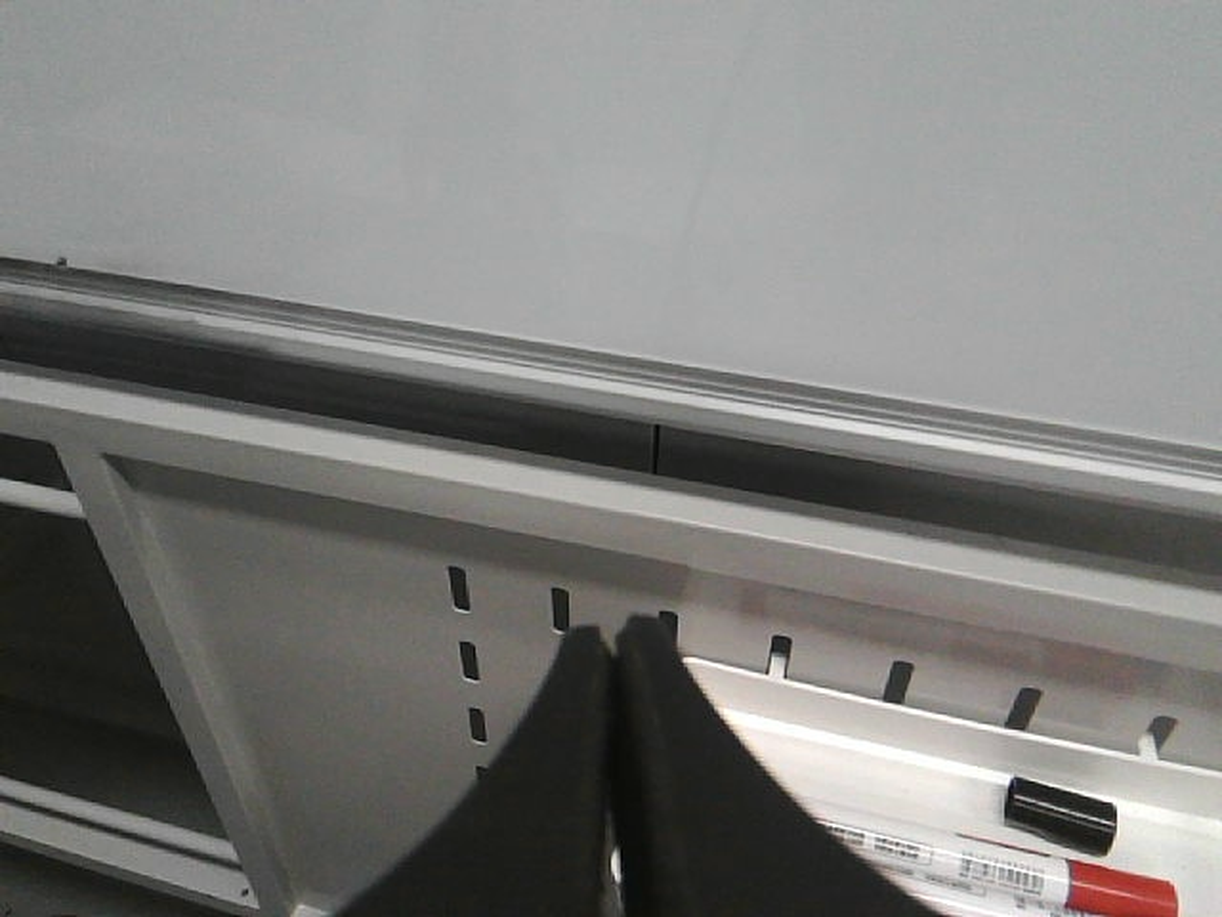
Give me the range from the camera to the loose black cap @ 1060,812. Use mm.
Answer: 313mm
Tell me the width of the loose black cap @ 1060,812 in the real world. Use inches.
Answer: 0.7in
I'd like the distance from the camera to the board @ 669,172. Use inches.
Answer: 9.1in
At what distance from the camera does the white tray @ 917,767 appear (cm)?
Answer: 33.2cm
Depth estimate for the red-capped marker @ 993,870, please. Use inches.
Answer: 11.8in
